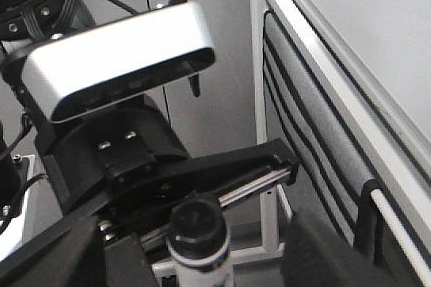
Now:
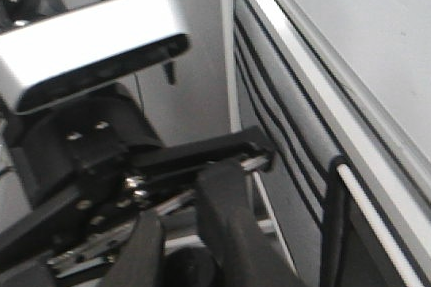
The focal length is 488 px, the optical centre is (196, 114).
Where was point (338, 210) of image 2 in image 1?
[370, 234]
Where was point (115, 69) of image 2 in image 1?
moved
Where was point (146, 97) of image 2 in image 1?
[172, 108]
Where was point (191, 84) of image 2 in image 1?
[218, 100]
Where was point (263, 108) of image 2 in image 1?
[291, 125]
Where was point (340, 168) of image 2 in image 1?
[374, 193]
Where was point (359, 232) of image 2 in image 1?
[391, 258]
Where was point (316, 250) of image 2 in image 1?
hidden
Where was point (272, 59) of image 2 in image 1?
[302, 78]
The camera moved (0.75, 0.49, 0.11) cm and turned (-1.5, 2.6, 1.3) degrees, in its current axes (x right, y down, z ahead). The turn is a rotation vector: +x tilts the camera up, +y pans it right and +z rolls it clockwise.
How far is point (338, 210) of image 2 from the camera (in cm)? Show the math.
In image 1: (370, 234)
Lens distortion: small
Without the rotation = (370, 234) rotated by (1.5, -2.6, -1.3) degrees = (347, 215)
Disparity in x = 347 - 338 = 9 px, too small to triangulate
Depth by eye: about 48.2 cm
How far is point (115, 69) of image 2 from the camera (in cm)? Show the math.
In image 1: it moved, so can't triangulate
Depth by eye: about 16.9 cm
